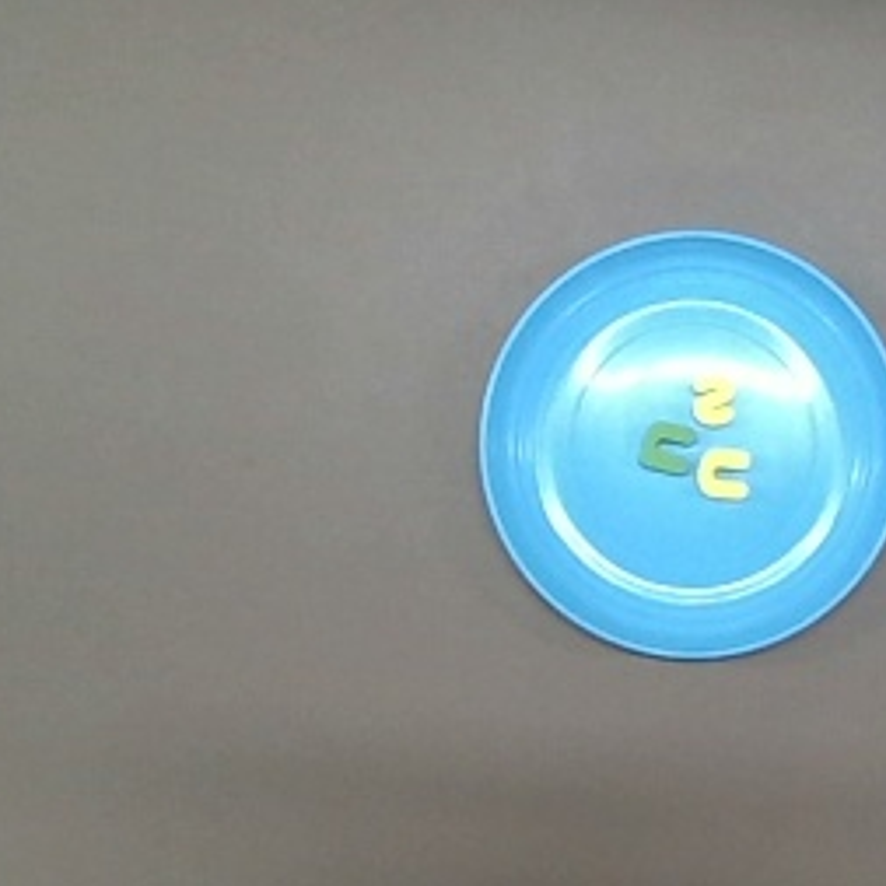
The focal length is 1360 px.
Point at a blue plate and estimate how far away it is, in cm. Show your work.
Location: (698, 432)
Edge pixels: (695, 232), (695, 656)
Size in pixels = 656 - 232 = 424 px
True size ≈ 19.7 cm
Distance = focal length · true size / size in pixels = 1360 · 19.7 / 424 = 63.2 cm
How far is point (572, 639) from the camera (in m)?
0.651
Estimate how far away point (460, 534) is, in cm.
65.2
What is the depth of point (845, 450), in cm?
63.6
